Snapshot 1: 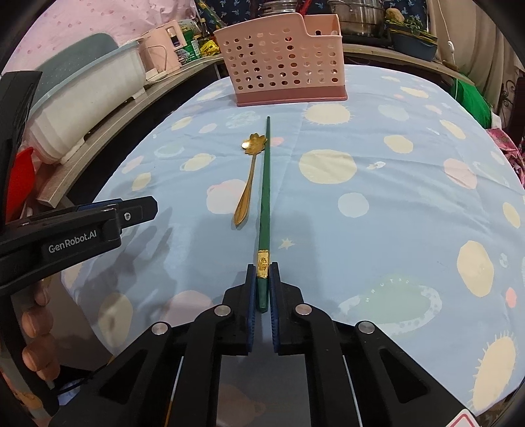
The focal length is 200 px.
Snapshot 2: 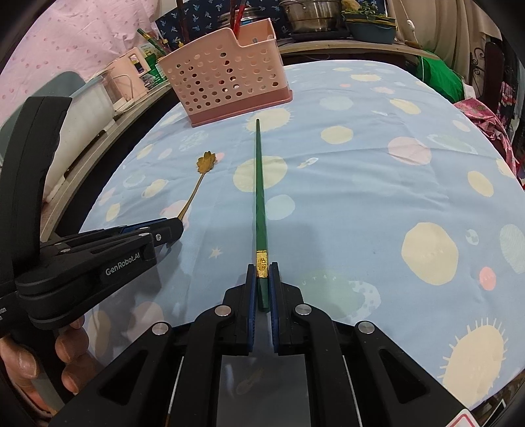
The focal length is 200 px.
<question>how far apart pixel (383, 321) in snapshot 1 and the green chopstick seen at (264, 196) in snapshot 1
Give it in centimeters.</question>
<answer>~13 centimeters</answer>
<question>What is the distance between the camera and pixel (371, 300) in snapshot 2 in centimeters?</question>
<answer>~10 centimeters</answer>
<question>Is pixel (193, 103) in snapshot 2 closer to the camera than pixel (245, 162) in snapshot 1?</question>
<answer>No</answer>
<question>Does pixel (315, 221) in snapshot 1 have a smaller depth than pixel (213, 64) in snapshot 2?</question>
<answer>Yes</answer>
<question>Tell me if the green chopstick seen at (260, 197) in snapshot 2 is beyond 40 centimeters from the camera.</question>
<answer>No</answer>
